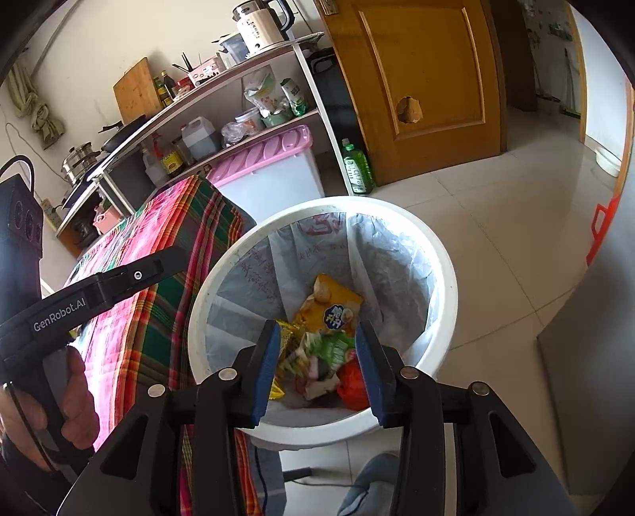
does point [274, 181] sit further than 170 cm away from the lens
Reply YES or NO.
NO
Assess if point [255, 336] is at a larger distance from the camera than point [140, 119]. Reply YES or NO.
NO
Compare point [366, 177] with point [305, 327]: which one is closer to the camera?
point [305, 327]
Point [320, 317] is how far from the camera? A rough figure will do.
32 cm
